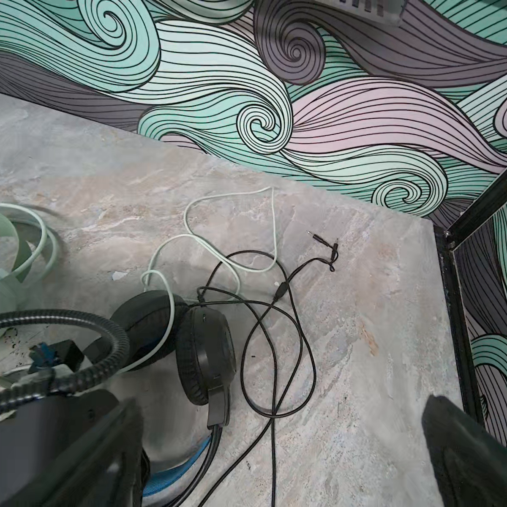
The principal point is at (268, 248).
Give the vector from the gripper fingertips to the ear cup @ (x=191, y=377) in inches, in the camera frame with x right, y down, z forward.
(-3.9, 3.1, 8.5)
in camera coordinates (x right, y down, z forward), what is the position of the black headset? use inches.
(-3.6, 3.7, 12.5)
